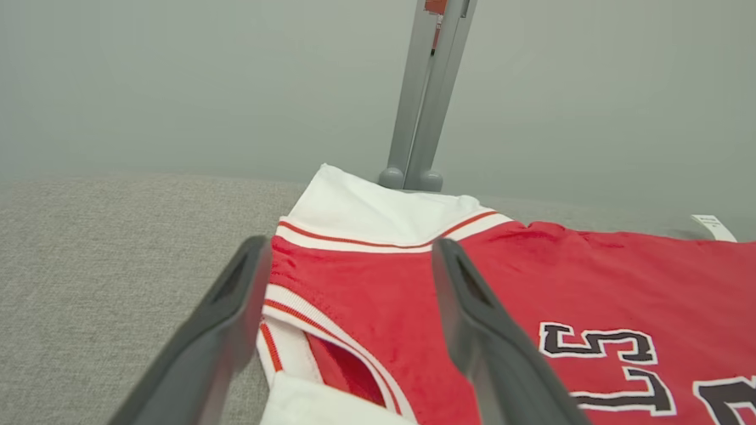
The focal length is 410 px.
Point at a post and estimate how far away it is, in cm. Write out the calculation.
Position in the image: (422, 60)
Endpoints: (407, 54), (459, 65)
Size in pixels = √((459 − 407)² + (65 − 54)²) = 53 px
Actual size ≈ 7.3 cm
Distance = focal length × actual size ÷ size in pixels = 410 × 7.3 ÷ 53 = 56.5 cm
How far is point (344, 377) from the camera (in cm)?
17.1
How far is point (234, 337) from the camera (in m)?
0.08
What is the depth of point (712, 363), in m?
0.21
